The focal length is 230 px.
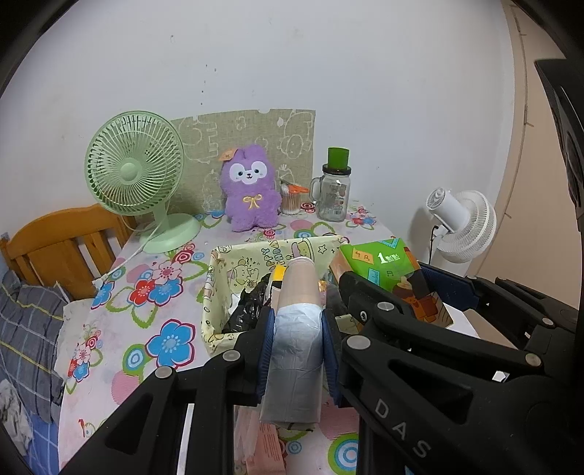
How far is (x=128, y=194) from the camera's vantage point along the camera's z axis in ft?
1.071

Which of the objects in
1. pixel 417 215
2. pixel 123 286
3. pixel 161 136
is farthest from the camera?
pixel 417 215

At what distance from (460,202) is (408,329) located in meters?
0.851

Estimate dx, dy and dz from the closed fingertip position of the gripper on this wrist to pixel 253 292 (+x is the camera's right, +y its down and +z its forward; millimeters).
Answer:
(-50, 10, 140)

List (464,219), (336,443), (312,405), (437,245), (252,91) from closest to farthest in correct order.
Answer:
(312,405)
(336,443)
(252,91)
(464,219)
(437,245)

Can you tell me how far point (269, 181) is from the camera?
52.3 cm

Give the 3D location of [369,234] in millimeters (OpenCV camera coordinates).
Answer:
(184, -53, 531)

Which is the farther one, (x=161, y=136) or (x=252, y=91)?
(x=252, y=91)

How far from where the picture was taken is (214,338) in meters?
0.186

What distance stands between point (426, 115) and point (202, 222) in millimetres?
811

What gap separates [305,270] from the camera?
5.16 inches

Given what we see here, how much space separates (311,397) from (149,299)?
1.233ft

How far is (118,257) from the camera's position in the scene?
438 mm

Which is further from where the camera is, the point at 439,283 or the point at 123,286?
the point at 123,286

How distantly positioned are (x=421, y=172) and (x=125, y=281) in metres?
0.961

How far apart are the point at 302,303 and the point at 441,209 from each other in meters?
0.708

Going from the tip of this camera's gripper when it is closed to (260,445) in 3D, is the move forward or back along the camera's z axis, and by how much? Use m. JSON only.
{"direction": "forward", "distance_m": 0.041}

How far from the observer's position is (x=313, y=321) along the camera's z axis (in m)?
0.105

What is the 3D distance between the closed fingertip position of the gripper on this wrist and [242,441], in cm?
17.8

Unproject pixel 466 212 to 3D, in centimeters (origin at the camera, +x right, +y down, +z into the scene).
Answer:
(59.8, -14.9, 60.4)

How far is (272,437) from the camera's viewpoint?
0.182m

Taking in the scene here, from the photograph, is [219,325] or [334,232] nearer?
[219,325]

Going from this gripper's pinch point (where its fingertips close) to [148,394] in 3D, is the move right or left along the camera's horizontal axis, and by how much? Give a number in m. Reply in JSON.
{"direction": "left", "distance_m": 0.046}

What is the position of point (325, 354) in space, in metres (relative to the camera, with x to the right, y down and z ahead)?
(0.014, 0.044, 0.092)

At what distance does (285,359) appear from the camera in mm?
94

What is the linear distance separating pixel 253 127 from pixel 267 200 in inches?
8.31

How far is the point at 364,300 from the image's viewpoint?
99 mm
